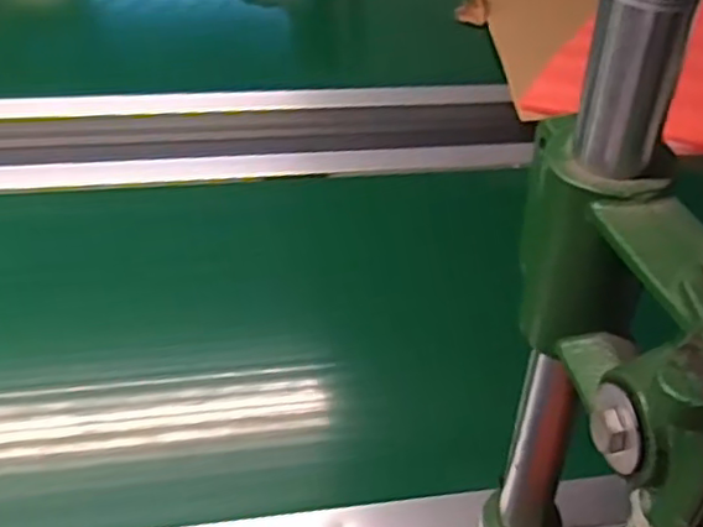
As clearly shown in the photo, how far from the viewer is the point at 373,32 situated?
1393 millimetres

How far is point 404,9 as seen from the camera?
4.418 ft

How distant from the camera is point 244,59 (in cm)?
126.0

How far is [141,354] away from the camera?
52.03 inches

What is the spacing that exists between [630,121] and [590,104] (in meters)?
0.014

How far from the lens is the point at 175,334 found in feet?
4.272

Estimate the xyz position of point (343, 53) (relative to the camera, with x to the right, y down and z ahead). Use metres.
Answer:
(-0.003, -0.376, 1.477)

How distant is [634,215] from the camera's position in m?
0.242

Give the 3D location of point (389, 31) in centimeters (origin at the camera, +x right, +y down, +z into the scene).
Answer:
(7.6, -39.1, 137.8)

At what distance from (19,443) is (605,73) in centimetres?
47.5

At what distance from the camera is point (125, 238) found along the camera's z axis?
1248 mm

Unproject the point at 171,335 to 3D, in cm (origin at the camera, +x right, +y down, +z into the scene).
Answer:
(-29.0, 12.8, 130.4)

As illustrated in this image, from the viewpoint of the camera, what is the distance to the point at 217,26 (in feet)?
4.061

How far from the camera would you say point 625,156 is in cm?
25.2
